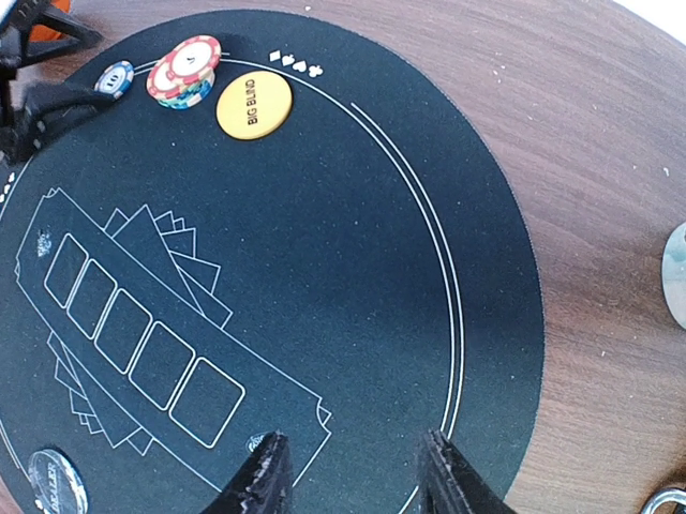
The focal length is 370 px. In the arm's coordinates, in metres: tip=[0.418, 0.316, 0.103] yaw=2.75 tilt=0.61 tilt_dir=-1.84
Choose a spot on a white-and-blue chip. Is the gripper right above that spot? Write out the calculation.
White-and-blue chip: pixel (115, 79)
Where the gripper would land: (367, 394)
Gap right in the image ≈ -0.189 m
Gap up in the image ≈ 0.217 m
Image right, in the arm's axes = (cos(yaw), sin(yaw)) = (cos(2.75), sin(2.75)) = (-0.924, 0.382)
Image up, in the arm's axes = (-sin(yaw), cos(yaw)) = (-0.382, -0.924)
Move = gap right × image right + gap up × image up = -0.189 × (-0.924, 0.382) + 0.217 × (-0.382, -0.924) = (0.092, -0.273) m
Goal = tip + move = (0.418, 0.316) + (0.092, -0.273) = (0.510, 0.043) m
Distance to move = √(0.092² + (-0.273)²) = 0.288 m
Lined up (within 0.02 m)? 0.288 ≥ 0.02, so no
